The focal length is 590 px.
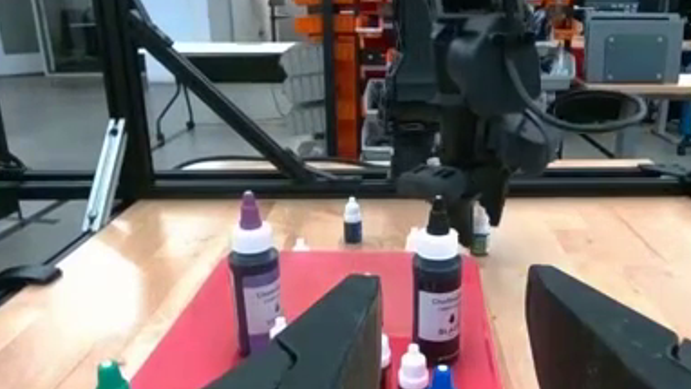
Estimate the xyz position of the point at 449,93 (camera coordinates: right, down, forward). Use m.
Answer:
(0.094, -0.091, 0.520)

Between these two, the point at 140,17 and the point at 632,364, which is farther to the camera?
the point at 140,17

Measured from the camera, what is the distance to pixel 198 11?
4.449 meters

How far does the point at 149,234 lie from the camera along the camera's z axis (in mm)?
672

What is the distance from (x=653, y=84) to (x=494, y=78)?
5.912 ft

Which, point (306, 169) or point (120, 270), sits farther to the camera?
point (306, 169)

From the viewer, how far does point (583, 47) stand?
201.1 cm

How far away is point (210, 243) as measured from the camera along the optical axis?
2.092ft

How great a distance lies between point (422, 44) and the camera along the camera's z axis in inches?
26.59

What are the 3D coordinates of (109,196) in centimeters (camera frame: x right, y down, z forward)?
(-26.7, 0.2, 69.3)

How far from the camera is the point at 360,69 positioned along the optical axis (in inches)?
82.26

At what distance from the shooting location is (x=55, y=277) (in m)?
0.574

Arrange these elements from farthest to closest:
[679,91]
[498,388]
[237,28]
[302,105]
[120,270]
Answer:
[237,28], [302,105], [679,91], [120,270], [498,388]

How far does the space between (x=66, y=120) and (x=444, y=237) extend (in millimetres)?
3717

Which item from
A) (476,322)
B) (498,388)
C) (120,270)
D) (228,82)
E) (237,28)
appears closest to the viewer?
(498,388)

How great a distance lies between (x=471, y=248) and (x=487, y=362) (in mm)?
195

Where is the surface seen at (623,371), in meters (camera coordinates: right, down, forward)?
(0.033, 0.021, 0.068)

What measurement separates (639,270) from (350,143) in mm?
1674

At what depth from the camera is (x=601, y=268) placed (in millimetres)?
540

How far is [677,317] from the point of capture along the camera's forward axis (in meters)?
0.454

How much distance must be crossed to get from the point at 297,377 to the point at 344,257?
0.525 m

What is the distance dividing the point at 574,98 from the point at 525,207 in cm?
154.5

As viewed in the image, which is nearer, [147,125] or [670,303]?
[670,303]
